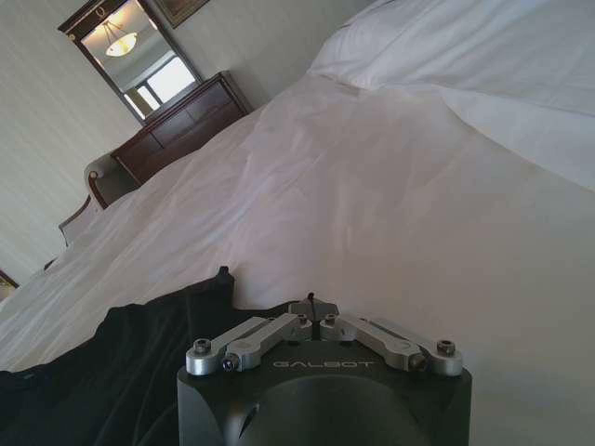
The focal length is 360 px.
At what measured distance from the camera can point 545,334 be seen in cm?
14.1

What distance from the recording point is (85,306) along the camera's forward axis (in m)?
0.522

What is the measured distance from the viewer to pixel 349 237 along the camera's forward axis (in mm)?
262

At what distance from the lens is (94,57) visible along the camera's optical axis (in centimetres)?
295.8

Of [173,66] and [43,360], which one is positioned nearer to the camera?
[43,360]

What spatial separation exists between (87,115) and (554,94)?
3664mm

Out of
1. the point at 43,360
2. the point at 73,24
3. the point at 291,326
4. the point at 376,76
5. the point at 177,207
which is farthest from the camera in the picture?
the point at 73,24

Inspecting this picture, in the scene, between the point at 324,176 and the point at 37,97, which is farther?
the point at 37,97

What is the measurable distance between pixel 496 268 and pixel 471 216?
0.145 feet

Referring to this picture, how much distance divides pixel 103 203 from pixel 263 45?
5.988 ft

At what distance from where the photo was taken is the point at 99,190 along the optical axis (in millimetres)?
2760

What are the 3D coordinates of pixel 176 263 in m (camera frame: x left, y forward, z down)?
(0.152, 0.472, 0.048)

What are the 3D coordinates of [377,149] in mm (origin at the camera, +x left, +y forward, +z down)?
(-79, 342, -72)

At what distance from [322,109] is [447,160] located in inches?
18.01

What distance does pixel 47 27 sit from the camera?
2879 mm

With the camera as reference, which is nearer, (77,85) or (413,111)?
(413,111)

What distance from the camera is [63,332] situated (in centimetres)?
48.3

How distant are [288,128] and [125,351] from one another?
47.3cm

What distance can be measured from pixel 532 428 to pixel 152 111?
3479mm

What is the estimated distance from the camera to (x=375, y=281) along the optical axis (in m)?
0.217

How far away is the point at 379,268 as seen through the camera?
0.221m

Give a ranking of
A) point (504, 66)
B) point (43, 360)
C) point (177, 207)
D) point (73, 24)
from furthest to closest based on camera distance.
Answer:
point (73, 24), point (177, 207), point (43, 360), point (504, 66)

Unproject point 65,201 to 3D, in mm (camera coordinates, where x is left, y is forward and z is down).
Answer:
(2180, 3459, -240)
